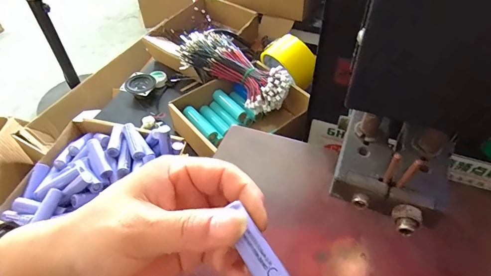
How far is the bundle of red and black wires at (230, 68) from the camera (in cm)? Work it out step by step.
Opposite edges: (180, 35), (281, 107)
Actual size ≈ 18.5 cm
Size in pixels = sqrt((281 - 180)^2 + (107 - 35)^2) = 124 px
Focal length ≈ 320 px
Distance = focal length * actual size / size in pixels = 320 * 18.5 / 124 = 47.7 cm
